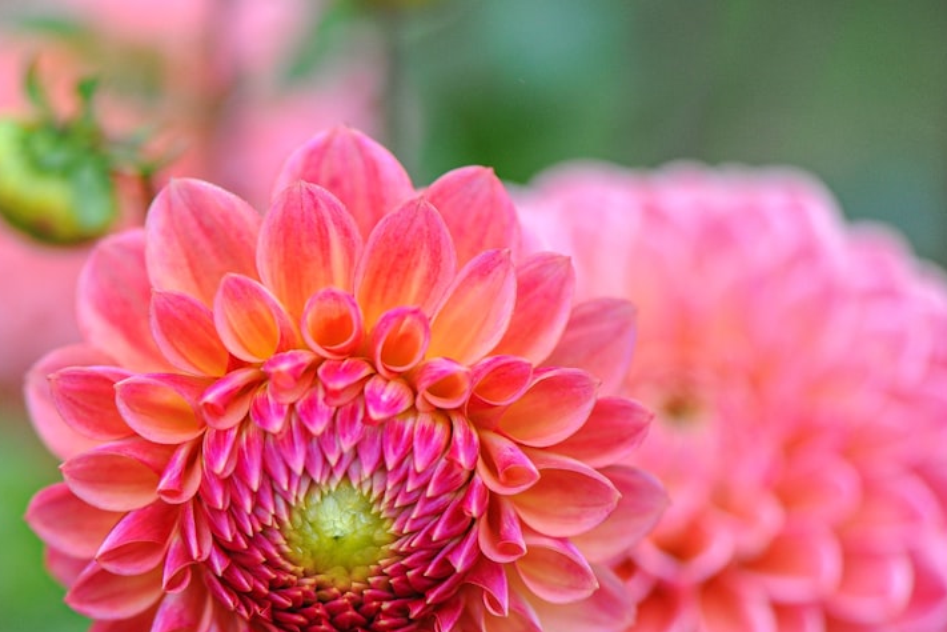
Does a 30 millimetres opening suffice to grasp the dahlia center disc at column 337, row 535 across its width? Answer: yes
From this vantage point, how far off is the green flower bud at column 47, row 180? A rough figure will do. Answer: It's 372 millimetres away.
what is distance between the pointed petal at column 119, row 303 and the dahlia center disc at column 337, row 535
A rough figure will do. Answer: About 46 millimetres apart.
